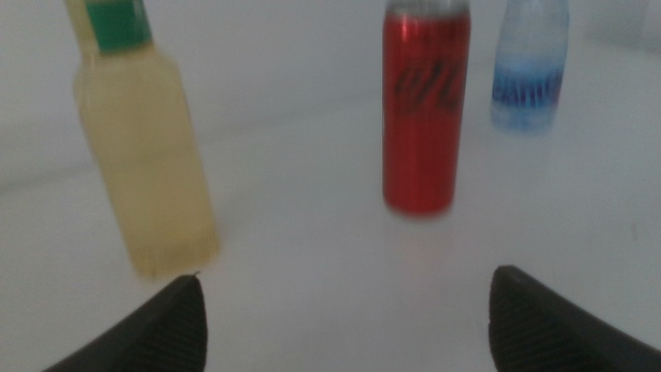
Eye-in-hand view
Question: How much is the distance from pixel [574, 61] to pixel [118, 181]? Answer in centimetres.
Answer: The distance from pixel [574, 61] to pixel [118, 181] is 62.9 centimetres.

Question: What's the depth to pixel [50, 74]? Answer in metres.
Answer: Measured from the camera, pixel [50, 74] is 0.430 metres away.

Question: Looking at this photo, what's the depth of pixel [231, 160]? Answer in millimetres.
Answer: Measured from the camera, pixel [231, 160] is 460 millimetres away.

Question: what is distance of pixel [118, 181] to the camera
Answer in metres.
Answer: Pixel [118, 181] appears at a camera distance of 0.281 metres.

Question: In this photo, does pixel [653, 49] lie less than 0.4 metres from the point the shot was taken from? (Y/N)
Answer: N

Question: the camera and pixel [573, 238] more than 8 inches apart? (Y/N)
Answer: Y

